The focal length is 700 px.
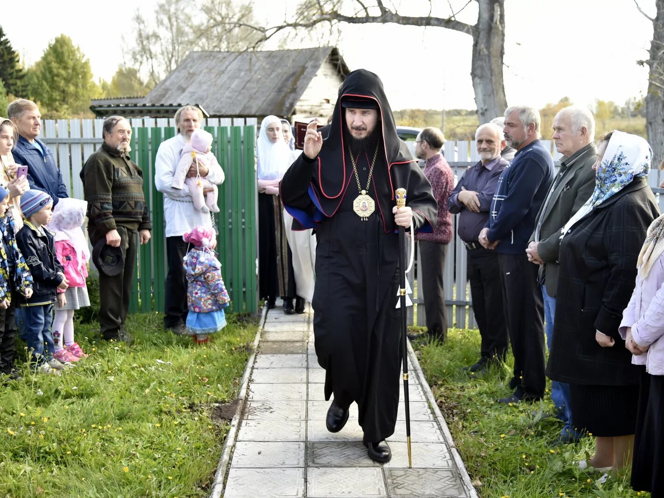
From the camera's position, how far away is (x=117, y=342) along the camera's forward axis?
6.73 m

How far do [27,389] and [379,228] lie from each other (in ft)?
9.74

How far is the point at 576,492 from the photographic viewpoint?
390 cm

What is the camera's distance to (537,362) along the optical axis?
536cm

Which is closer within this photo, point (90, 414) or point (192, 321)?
point (90, 414)

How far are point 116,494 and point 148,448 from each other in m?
0.68

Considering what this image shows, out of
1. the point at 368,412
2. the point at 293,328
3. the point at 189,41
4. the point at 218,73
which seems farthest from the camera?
the point at 218,73

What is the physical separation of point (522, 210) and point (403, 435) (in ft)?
6.34

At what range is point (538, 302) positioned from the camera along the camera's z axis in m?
5.41

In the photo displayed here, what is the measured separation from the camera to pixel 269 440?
4.60m

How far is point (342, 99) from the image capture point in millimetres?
4378

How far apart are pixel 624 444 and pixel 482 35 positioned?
12874mm

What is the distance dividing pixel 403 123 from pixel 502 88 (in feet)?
67.4

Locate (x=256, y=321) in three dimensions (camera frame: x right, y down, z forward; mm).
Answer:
(-879, 847, 8107)

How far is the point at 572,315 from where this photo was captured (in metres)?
4.01

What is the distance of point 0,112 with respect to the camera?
24.5 m

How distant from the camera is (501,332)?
6198 millimetres

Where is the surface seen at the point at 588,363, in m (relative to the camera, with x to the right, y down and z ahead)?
(1.46, 0.65, 3.93)

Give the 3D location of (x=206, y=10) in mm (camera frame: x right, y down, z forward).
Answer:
(-3293, -6290, 18406)

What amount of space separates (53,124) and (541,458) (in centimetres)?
668

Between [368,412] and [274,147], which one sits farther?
[274,147]

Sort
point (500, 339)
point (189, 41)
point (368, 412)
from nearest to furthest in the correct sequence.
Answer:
point (368, 412)
point (500, 339)
point (189, 41)

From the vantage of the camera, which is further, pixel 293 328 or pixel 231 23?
pixel 231 23
